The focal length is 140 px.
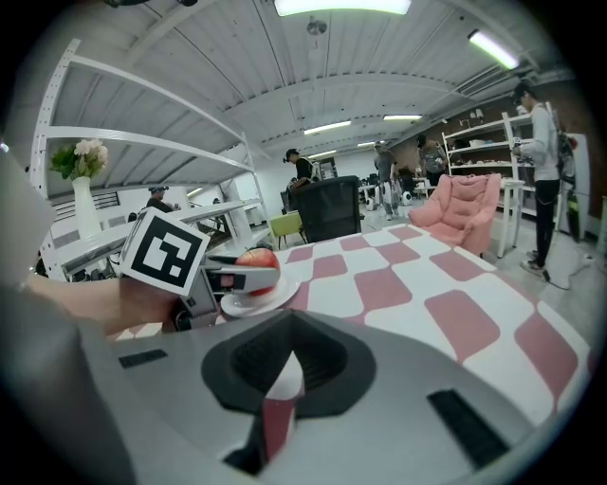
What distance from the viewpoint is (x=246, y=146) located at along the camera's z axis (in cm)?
161.5

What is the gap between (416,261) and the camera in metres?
0.205

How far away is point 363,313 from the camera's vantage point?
0.506ft

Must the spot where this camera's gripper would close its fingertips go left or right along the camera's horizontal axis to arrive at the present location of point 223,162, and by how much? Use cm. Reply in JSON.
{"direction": "left", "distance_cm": 67.9}

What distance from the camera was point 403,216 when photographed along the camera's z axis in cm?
278.0

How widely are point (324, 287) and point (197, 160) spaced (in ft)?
4.092

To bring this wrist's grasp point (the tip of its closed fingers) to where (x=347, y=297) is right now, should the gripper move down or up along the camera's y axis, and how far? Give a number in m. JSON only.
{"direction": "down", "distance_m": 0.025}

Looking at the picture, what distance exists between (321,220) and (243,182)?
4.216 m

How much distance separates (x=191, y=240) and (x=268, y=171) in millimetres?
4923

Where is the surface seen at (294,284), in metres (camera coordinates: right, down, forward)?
(-0.008, 0.073, 0.240)

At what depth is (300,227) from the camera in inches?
95.48

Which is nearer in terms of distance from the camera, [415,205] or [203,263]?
[203,263]

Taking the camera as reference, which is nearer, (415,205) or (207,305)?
(207,305)

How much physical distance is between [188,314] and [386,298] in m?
0.243

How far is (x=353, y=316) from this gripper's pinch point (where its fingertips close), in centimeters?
9.4

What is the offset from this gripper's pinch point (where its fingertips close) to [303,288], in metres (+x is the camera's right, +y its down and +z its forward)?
(0.013, 0.026, 0.131)

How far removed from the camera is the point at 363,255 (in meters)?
0.282

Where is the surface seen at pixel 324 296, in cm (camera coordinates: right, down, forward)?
(3.8, 8.2, 20.3)

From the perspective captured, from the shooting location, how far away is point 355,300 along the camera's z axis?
0.178 meters

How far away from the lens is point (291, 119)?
2789 mm

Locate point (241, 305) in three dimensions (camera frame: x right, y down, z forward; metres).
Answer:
(-0.097, 0.107, 0.221)

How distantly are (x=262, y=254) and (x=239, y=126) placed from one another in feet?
11.245

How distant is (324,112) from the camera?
8.791 ft

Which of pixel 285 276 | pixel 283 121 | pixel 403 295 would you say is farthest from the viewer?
pixel 283 121

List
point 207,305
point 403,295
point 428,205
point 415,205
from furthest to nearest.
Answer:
1. point 415,205
2. point 428,205
3. point 403,295
4. point 207,305

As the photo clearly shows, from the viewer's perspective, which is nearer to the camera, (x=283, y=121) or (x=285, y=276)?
(x=285, y=276)

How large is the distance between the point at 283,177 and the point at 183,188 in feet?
9.577
